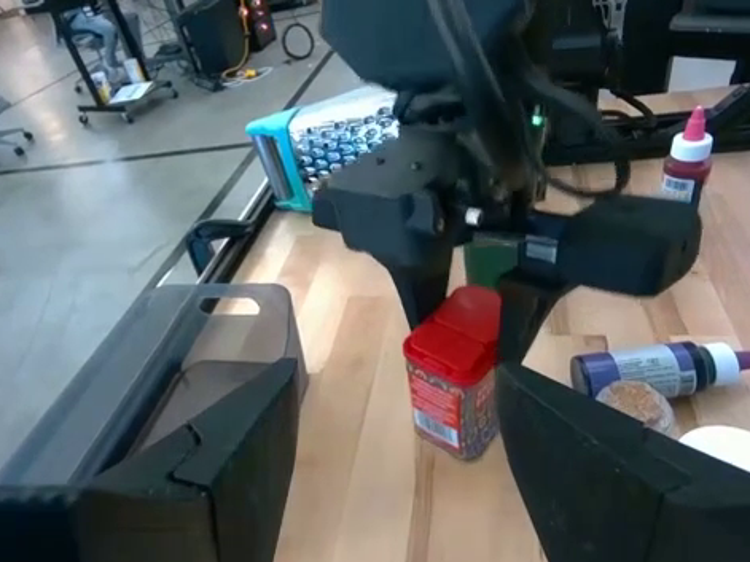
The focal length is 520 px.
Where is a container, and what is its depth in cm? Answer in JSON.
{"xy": [451, 343], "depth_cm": 27.4}
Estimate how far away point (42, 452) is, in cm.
32.1
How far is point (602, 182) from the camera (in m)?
0.559
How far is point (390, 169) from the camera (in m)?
0.209
